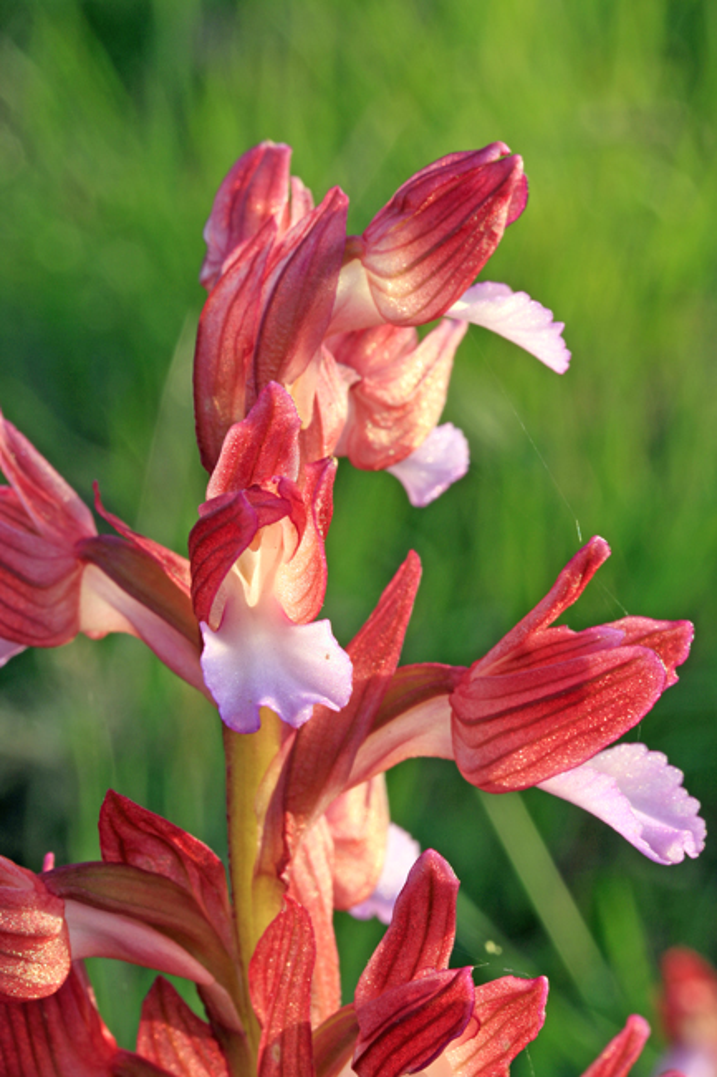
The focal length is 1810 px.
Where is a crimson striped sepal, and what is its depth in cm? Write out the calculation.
Position in the image: (560, 688)
Opposite edges: (461, 767), (686, 622)
Apparent size = √((686 - 461)² + (767 - 622)²) = 268 px
Actual size ≈ 1.6 cm
Depth = focal length · actual size / apparent size = 1810 · 1.6 / 268 = 10.8 cm
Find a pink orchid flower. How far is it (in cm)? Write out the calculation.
Position in the image: (515, 718)
Opposite edges: (317, 711), (641, 718)
Apparent size = √((641 - 317)² + (718 - 711)²) = 324 px
Actual size ≈ 2.0 cm
Depth = focal length · actual size / apparent size = 1810 · 2.0 / 324 = 11.2 cm
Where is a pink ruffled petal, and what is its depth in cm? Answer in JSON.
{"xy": [636, 801], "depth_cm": 11.1}
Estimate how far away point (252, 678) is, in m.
0.098
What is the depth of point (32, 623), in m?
0.115
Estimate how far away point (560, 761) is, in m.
0.106
